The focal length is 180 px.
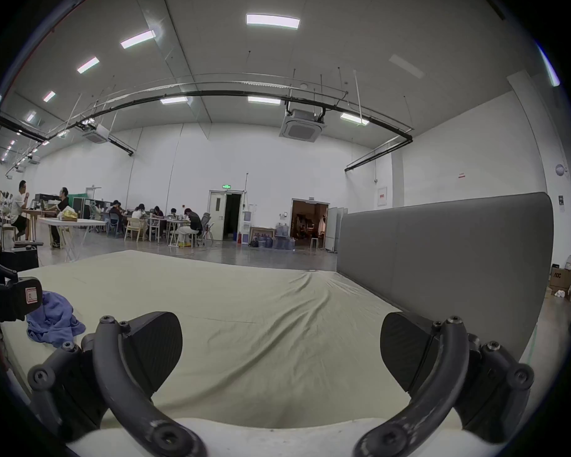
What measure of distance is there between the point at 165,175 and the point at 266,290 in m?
7.93

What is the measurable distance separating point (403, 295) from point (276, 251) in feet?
17.68

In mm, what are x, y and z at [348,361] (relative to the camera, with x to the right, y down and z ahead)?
(178, 367, 380)

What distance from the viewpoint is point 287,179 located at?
7.27m

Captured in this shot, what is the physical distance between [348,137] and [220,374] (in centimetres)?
883.4

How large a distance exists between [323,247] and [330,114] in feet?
18.25

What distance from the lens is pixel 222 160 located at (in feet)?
22.28

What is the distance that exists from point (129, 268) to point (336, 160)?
829.4 centimetres

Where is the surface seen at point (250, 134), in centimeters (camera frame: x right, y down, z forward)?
(-149.6, -412.2, 693.6)

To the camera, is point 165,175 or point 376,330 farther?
point 165,175

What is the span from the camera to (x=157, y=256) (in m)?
1.27

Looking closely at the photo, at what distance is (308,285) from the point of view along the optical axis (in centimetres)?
107.2

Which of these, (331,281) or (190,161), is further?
(190,161)

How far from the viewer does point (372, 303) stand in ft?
2.60

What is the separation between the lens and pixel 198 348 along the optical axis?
1.217ft

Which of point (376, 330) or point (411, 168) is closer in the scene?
point (376, 330)

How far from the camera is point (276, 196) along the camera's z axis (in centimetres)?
721.7

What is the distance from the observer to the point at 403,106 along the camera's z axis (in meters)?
4.13

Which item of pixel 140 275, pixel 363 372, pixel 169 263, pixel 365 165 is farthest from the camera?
pixel 365 165

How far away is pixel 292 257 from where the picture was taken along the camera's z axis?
17.096 feet

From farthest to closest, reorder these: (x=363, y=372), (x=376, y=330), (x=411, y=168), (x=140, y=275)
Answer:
(x=411, y=168) > (x=140, y=275) > (x=376, y=330) > (x=363, y=372)

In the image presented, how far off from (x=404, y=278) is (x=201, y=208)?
287.20 inches

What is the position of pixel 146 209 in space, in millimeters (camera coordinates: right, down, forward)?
(-6143, -837, 6229)
